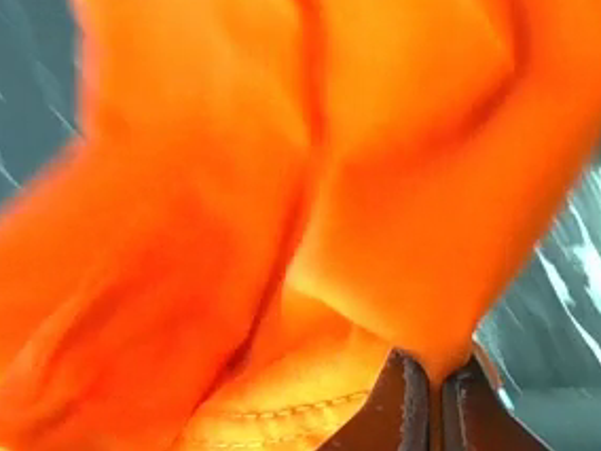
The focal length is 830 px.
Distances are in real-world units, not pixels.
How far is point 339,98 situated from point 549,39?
2.43 inches

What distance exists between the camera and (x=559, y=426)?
24.6 centimetres

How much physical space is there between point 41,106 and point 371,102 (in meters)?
0.172

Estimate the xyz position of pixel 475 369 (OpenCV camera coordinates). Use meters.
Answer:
(0.027, 0.022, 0.126)

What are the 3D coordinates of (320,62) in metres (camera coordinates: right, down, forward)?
(0.006, -0.044, 0.231)

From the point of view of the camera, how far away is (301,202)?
0.231 meters

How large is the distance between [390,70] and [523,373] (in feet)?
0.337

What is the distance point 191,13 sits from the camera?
25.6 centimetres

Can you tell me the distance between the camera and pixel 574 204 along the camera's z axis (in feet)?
0.707

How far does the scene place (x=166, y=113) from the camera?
0.869 feet

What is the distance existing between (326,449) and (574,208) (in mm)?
142

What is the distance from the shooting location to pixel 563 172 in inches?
6.78

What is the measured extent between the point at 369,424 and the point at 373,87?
128 millimetres

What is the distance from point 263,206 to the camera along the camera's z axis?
236mm

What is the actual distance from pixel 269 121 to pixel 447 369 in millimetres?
131

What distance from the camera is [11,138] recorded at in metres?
0.361

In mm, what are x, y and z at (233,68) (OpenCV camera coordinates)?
(-18, -45, 249)

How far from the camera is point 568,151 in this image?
6.87 inches
